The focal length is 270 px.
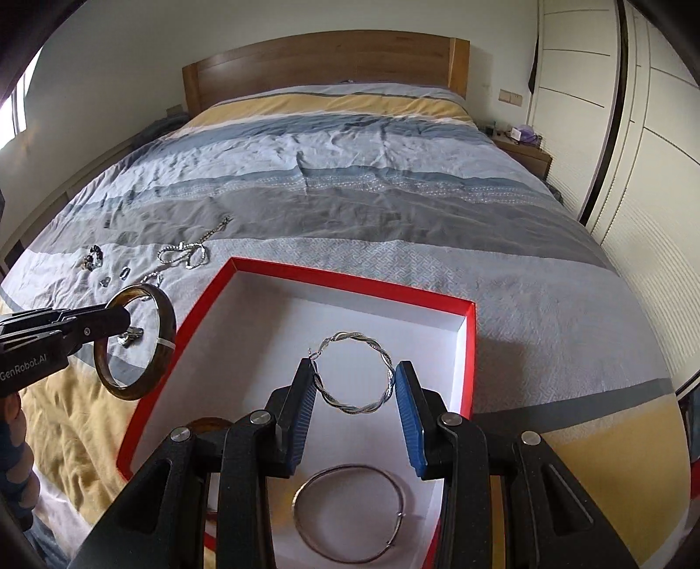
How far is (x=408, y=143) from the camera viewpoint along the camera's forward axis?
611mm

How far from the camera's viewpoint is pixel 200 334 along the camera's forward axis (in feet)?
0.630

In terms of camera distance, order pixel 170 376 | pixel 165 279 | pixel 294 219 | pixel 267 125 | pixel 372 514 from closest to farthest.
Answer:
pixel 372 514 < pixel 170 376 < pixel 165 279 < pixel 294 219 < pixel 267 125

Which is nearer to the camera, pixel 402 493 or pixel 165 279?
pixel 402 493

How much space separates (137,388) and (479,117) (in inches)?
76.77

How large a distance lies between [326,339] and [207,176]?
0.528 metres

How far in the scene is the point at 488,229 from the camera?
1.036 ft

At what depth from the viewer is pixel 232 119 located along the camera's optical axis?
3.282 ft

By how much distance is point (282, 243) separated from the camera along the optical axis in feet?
0.942

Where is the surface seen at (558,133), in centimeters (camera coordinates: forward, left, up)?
(97.5, -113.4, 92.3)

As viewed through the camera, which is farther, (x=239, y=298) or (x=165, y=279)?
(x=165, y=279)

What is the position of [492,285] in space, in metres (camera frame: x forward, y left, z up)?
(0.241, -0.134, 0.013)

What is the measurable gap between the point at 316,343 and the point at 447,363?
102mm

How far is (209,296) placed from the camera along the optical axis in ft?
0.654

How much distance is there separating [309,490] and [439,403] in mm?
113

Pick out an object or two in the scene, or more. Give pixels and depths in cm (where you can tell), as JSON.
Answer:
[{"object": "thin silver bangle", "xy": [306, 486]}, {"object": "twisted silver hoop", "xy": [376, 349]}, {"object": "nightstand", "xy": [520, 153], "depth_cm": 112.6}, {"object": "box", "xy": [350, 280], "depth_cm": 20.2}]

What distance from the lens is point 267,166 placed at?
49.8cm

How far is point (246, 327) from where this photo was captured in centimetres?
21.7
